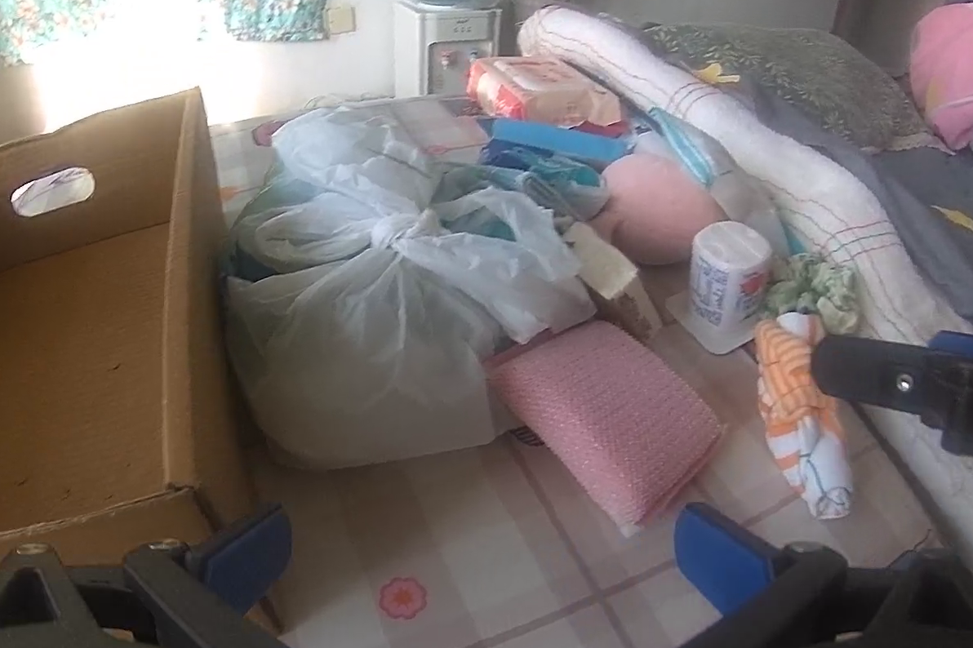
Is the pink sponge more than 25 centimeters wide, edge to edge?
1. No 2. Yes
1.

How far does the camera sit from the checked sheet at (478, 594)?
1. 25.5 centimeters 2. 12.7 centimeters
1.

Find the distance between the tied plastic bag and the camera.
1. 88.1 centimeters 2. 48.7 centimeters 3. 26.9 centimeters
3.

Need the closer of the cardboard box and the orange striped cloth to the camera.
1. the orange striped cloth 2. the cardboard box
1.

